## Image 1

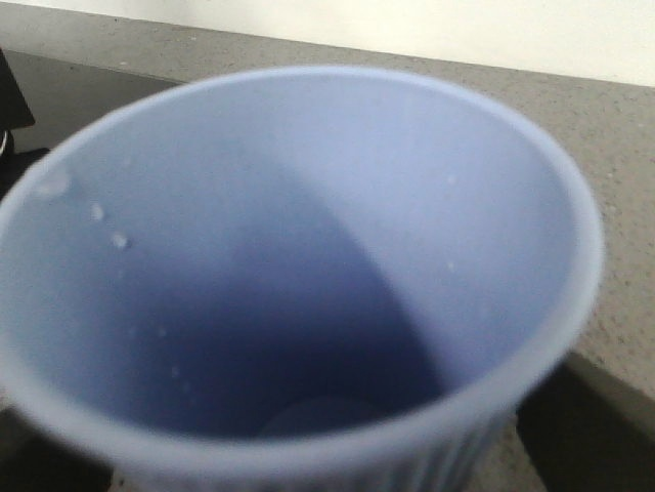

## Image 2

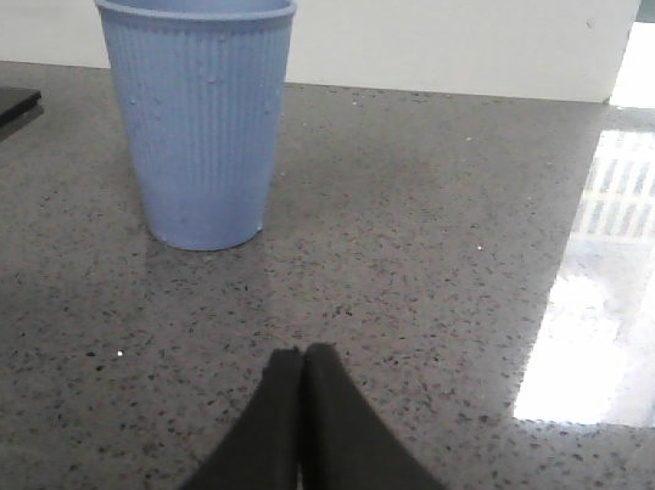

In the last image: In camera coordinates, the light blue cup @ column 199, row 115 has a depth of 23.6 centimeters.
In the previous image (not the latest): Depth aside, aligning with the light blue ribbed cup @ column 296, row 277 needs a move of 0.9 centimeters left and 1.6 centimeters up.
